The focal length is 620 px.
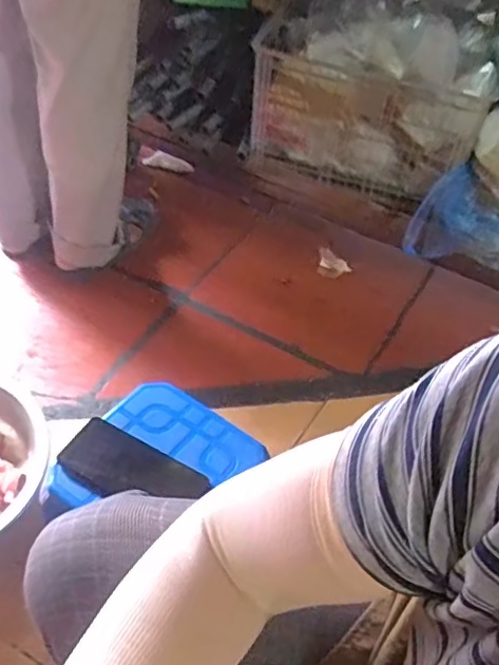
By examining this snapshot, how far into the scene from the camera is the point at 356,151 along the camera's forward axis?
126.2 centimetres

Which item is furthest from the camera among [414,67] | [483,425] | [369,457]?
[414,67]

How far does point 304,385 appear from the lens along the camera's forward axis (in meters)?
1.167

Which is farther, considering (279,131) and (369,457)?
(279,131)

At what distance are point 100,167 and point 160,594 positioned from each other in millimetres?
982

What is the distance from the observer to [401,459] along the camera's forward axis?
0.252m

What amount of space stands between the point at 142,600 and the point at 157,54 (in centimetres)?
120.3

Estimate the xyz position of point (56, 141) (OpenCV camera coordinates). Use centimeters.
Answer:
(-31.9, -29.8, 109.5)

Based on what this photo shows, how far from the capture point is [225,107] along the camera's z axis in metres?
1.361

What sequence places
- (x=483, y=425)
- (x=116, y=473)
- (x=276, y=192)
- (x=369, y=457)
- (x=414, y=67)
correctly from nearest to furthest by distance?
1. (x=483, y=425)
2. (x=369, y=457)
3. (x=116, y=473)
4. (x=414, y=67)
5. (x=276, y=192)

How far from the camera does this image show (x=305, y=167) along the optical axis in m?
1.310

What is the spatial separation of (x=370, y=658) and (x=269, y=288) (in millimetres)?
950

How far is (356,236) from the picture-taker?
1407 millimetres

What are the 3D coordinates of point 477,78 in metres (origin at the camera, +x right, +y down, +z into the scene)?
(0.401, -0.428, 1.173)

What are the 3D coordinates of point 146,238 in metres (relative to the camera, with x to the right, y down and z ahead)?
(-0.223, -0.185, 1.391)

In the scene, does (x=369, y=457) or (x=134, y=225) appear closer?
(x=369, y=457)

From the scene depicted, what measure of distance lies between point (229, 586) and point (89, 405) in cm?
79.4

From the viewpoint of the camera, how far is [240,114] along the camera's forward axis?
136.7 centimetres

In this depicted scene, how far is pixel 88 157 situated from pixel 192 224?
0.332 meters

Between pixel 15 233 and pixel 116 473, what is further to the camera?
pixel 15 233

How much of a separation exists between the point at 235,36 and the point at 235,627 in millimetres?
1235

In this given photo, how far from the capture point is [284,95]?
1240 mm

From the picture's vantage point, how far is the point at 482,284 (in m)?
1.347
